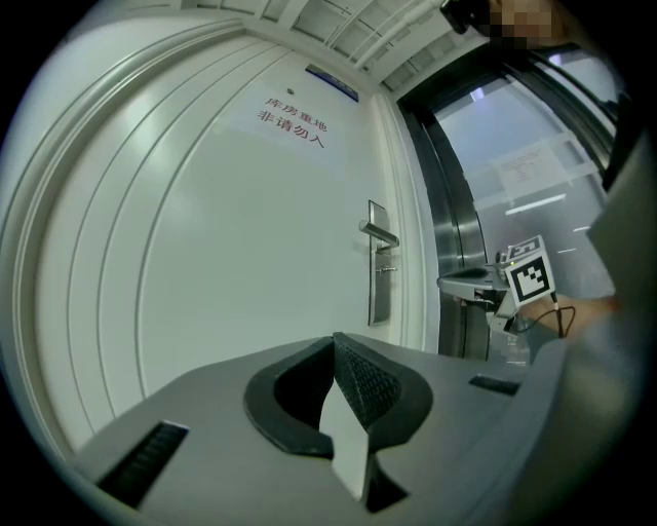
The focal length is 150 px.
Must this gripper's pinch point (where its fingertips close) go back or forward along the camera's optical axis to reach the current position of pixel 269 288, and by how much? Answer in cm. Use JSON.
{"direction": "forward", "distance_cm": 13.0}

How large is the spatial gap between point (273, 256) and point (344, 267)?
0.15 m

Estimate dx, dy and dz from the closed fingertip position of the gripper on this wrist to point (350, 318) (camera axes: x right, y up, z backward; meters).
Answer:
(0.034, -0.070, -0.209)

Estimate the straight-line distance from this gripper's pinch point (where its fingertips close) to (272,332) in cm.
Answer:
17.0

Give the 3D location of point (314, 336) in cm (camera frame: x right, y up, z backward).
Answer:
(-3.0, -13.9, -26.9)

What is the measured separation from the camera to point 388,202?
46.7 cm

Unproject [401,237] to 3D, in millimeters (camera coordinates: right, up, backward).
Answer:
(207, 69, -426)

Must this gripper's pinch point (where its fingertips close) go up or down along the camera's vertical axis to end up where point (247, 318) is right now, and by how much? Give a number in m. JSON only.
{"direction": "down", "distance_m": 0.035}

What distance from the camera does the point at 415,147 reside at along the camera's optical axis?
731mm

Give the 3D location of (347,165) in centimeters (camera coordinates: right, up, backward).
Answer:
(4.6, 26.9, -39.3)

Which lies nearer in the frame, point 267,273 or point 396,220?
point 267,273

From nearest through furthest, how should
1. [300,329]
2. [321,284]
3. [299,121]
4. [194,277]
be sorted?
[194,277] → [300,329] → [321,284] → [299,121]

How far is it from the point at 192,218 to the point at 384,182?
1.767 ft

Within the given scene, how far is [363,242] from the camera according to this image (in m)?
0.38

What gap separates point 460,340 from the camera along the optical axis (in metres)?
0.48

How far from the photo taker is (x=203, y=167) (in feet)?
0.65

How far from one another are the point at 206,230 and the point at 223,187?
0.08 m

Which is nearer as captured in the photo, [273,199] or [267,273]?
[267,273]

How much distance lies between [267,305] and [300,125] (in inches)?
17.19

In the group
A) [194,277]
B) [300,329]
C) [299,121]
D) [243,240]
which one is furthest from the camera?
[299,121]

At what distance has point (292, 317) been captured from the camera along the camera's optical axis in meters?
0.25

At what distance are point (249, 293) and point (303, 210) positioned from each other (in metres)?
0.18

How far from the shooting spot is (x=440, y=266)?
1.847 ft

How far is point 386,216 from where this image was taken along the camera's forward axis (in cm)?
44.2

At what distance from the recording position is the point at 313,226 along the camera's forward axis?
30.4 centimetres

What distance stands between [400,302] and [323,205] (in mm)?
312
